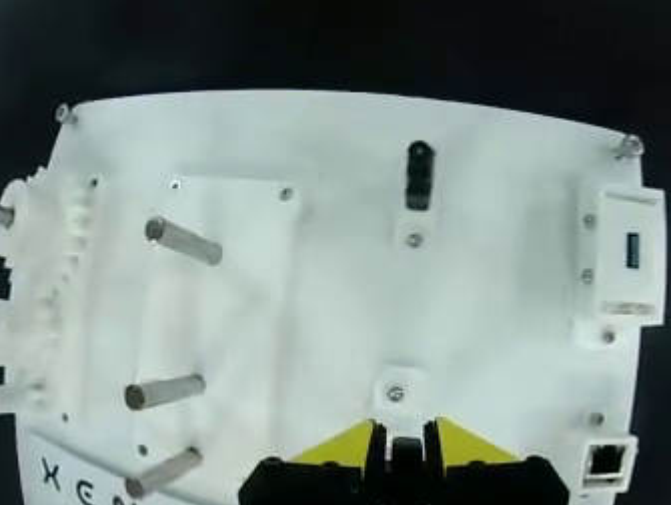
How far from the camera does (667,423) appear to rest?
0.392 ft

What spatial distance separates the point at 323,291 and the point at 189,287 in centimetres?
5.4

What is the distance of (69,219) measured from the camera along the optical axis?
0.167 meters

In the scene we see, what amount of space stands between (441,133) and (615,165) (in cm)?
7.1

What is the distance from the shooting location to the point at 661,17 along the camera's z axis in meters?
0.151

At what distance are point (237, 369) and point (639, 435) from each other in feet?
0.516

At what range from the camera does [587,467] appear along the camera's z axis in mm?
111

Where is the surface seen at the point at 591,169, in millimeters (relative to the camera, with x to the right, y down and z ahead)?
(96, -34, 139)

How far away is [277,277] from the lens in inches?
5.99

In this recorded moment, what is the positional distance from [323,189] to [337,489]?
0.357 ft

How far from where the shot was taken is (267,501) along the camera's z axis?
0.073m

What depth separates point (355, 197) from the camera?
0.506 feet

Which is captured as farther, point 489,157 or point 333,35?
point 333,35

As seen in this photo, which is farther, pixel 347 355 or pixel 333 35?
pixel 333 35

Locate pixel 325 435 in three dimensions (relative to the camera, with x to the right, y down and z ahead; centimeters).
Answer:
(-0.6, 6.4, 14.1)

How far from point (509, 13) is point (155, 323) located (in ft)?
0.679

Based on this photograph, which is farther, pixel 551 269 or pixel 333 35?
pixel 333 35

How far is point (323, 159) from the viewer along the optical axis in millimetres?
160

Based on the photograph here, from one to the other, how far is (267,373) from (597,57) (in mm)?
196

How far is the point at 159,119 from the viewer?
0.591 feet

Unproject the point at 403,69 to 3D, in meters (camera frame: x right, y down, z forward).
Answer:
(0.026, -0.078, 0.168)
